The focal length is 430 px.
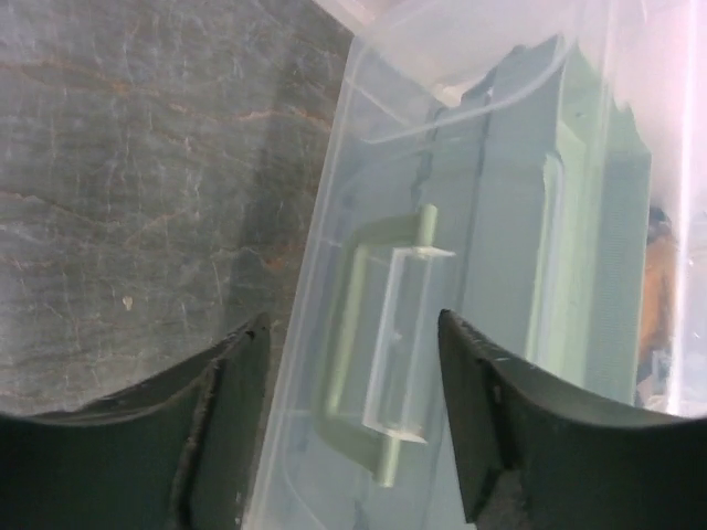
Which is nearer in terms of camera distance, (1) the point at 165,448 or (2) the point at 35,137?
(1) the point at 165,448

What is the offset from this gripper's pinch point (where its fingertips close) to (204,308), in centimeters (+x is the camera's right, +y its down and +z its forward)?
(-12.5, 1.5, 20.5)

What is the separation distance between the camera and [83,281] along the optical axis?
0.297 metres

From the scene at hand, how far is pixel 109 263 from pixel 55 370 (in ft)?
0.259

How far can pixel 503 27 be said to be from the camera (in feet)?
1.509

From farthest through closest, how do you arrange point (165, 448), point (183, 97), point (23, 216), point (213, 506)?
point (183, 97) → point (23, 216) → point (213, 506) → point (165, 448)

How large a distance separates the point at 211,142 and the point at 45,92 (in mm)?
114

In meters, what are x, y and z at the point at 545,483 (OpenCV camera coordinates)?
(0.028, 0.033, 0.066)

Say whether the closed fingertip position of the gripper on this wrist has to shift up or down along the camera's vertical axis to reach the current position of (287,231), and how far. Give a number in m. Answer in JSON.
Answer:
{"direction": "up", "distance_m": 0.052}

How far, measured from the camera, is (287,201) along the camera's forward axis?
0.407 metres

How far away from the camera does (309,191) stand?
42.3 centimetres

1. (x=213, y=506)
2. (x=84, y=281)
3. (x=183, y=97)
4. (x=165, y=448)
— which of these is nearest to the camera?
(x=165, y=448)

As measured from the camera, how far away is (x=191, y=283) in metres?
0.347

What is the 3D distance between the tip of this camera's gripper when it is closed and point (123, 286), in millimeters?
237

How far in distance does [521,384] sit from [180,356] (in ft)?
1.026

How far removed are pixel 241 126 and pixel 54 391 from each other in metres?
0.246

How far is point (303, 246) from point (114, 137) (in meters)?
0.180

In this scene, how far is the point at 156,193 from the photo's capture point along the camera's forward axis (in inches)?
12.97

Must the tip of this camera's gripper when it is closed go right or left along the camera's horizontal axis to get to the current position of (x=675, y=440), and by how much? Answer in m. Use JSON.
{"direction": "right", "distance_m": 0.034}

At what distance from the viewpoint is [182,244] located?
343 mm

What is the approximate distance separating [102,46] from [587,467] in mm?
376

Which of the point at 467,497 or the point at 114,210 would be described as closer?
the point at 467,497

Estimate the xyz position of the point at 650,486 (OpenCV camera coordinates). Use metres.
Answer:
(0.032, 0.024, 0.047)

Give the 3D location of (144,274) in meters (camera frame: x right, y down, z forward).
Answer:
(-0.162, 0.006, 0.323)

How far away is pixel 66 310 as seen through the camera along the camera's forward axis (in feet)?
0.953

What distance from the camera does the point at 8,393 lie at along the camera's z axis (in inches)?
10.65

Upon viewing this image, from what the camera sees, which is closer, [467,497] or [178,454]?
[178,454]
